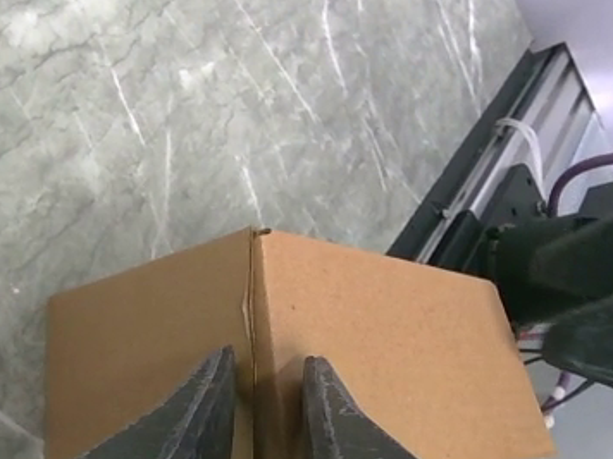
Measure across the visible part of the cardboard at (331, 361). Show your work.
True span ≈ 15.0 cm
Endpoints: (47, 361), (519, 361)
Span in the image = 519 − 47 = 472 px
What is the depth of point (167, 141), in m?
0.27
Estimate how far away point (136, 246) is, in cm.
25.0
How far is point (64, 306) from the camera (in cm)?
21.3
